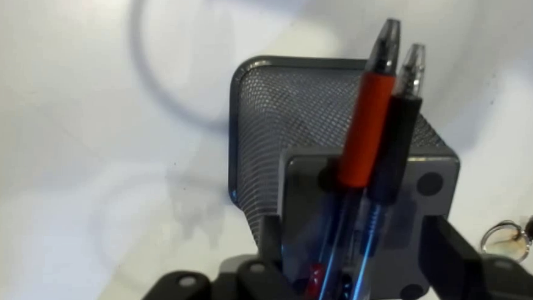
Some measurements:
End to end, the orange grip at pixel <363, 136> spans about 3.8 centimetres.
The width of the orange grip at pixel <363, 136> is 1.0 centimetres.
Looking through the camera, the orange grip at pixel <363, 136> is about 14.5 centimetres away.
